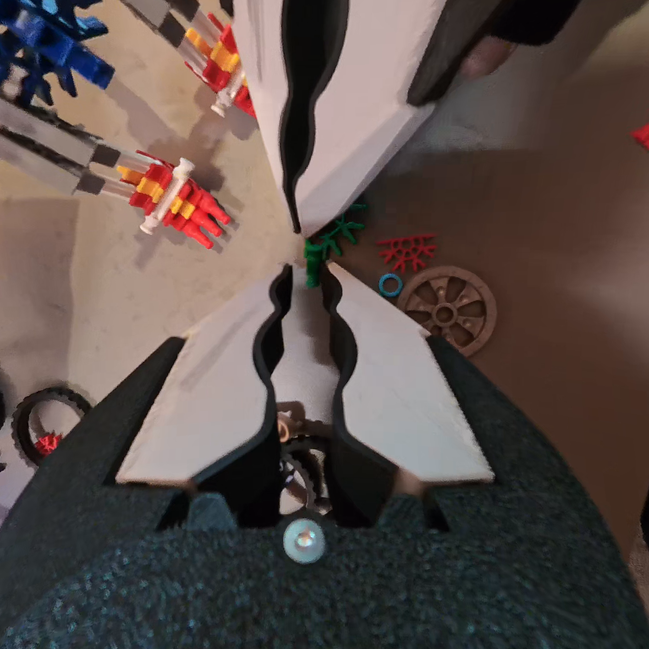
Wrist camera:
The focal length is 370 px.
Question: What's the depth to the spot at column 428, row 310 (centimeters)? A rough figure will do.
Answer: 15 centimeters.

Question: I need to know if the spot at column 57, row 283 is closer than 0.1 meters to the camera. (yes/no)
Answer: No.

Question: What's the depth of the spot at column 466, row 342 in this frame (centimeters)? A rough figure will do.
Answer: 15 centimeters.

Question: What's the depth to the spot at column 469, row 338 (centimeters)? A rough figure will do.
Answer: 15 centimeters.

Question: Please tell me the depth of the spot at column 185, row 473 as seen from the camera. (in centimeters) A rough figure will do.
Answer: 6 centimeters.

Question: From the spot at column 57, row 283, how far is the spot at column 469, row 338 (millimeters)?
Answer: 192 millimeters.

